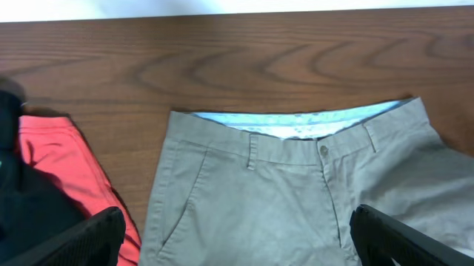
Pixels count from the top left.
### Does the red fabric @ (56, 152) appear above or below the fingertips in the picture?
The red fabric @ (56, 152) appears above the fingertips in the picture.

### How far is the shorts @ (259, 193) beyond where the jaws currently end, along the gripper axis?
The shorts @ (259, 193): 20.6 cm.

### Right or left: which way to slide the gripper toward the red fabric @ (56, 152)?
Left for the red fabric.

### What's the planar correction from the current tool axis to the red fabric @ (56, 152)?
It's 23.5 cm left and 8.5 cm down in the gripper's frame.

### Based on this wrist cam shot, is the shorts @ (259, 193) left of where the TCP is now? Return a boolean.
false

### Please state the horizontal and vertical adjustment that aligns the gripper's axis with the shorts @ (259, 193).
Aligning the claw with the shorts @ (259, 193) in the gripper frame takes 3.0 cm right and 16.0 cm down.

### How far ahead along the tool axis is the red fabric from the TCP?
19.4 cm forward.

